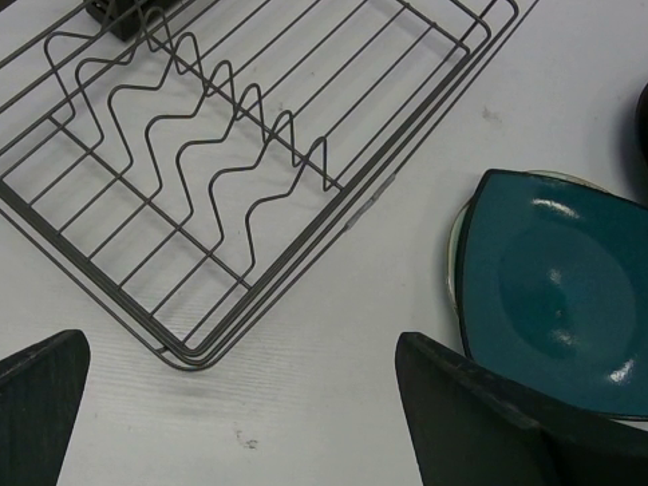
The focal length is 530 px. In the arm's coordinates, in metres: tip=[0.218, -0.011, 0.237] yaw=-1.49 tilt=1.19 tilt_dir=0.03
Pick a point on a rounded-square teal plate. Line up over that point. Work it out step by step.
Rounded-square teal plate: pixel (571, 287)
Spot straight below the gripper: (211, 402)
Offset right in the image ≈ 0.272 m
Offset up in the image ≈ 0.086 m
Image right, in the arm's axes = (cos(yaw), sin(yaw)) = (cos(-1.49), sin(-1.49)) = (0.081, -0.997)
Image up, in the arm's axes = (-sin(yaw), cos(yaw)) = (0.997, 0.081)
Move = offset right * image right + offset up * image up = 0.272 * (0.081, -0.997) + 0.086 * (0.997, 0.081) = (0.108, -0.264) m
Goal = tip + move = (0.218, -0.011) + (0.108, -0.264) = (0.326, -0.275) m
Length of the move = sqrt(0.108^2 + (-0.264)^2) = 0.285 m
Lined up to begin with (within 0.02 m)? 0.285 >= 0.02, so no
